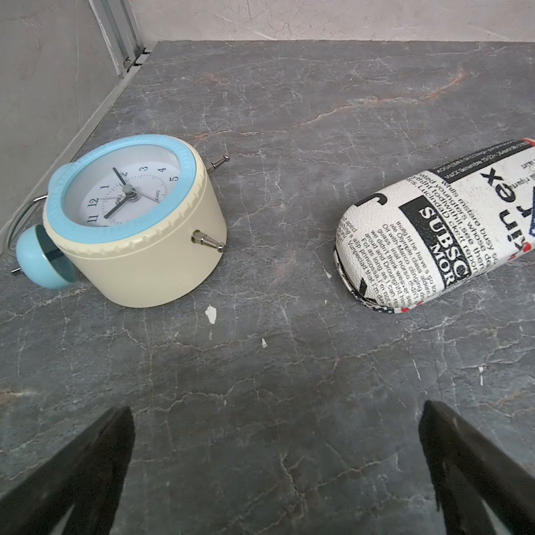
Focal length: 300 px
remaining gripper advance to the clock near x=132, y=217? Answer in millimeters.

around 78 mm

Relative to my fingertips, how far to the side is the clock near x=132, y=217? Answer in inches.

left 2.8 in

